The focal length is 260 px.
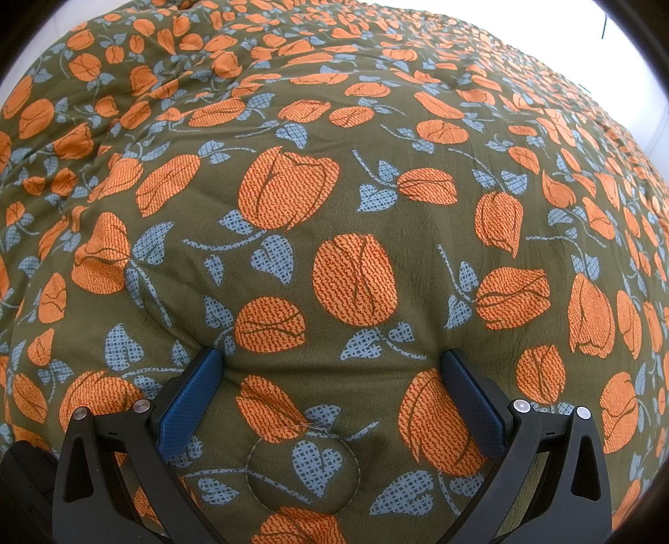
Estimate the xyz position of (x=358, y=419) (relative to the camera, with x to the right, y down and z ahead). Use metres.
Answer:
(0.010, 0.050, 0.081)

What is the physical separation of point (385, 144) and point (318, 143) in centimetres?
3.7

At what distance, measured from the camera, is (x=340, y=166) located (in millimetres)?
117

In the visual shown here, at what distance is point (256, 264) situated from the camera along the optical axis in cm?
9.6

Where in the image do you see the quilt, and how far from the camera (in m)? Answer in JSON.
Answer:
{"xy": [335, 209], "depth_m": 0.106}

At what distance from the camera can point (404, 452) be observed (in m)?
0.073

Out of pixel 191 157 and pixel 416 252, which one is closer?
pixel 416 252

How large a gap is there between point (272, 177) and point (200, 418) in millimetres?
109

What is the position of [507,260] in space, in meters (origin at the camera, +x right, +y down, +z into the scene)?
(0.080, -0.007, 0.097)

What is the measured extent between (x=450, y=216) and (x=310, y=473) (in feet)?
0.386

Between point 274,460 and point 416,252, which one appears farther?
point 416,252

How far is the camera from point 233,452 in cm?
7.3

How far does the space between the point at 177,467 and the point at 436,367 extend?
4.23 inches

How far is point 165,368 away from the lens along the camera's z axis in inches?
3.26

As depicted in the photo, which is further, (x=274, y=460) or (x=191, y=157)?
(x=191, y=157)

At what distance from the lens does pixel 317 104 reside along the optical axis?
14.8 centimetres

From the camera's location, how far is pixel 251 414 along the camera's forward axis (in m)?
0.084

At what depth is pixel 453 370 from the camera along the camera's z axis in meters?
0.084
